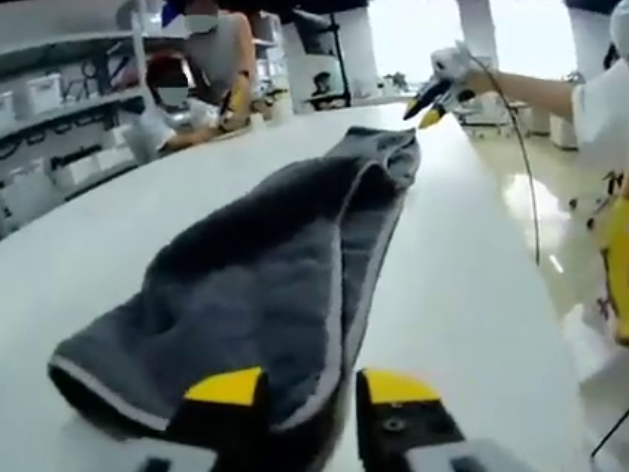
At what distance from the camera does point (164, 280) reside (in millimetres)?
182

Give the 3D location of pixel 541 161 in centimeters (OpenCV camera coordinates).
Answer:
(272.7, -88.2, 296.2)

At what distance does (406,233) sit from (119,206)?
0.58 metres

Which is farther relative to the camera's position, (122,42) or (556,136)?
(556,136)

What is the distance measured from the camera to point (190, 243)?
8.08 inches

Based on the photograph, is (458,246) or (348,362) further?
(458,246)

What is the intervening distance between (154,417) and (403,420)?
0.317ft

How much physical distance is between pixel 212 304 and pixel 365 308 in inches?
3.54

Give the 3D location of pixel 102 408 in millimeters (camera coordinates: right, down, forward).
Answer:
(-110, 89, 115)

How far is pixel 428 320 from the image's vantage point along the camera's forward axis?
0.16 meters

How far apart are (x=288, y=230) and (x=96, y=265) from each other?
0.832 feet

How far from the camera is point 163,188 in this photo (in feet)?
2.01

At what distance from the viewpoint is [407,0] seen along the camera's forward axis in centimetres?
440.7

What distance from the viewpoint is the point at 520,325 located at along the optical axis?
0.458ft

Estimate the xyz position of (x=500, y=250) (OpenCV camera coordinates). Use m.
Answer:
(0.140, 0.012, 0.207)

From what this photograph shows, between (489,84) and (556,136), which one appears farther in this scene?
(556,136)

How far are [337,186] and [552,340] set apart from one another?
220 mm

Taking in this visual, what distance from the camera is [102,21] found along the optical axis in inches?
80.31

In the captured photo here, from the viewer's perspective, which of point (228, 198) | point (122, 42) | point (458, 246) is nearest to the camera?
point (458, 246)

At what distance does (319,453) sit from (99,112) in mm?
3240

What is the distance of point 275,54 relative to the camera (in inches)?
186.40

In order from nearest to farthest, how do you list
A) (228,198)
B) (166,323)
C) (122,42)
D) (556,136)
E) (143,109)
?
(166,323) < (228,198) < (122,42) < (143,109) < (556,136)

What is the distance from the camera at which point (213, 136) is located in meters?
1.44
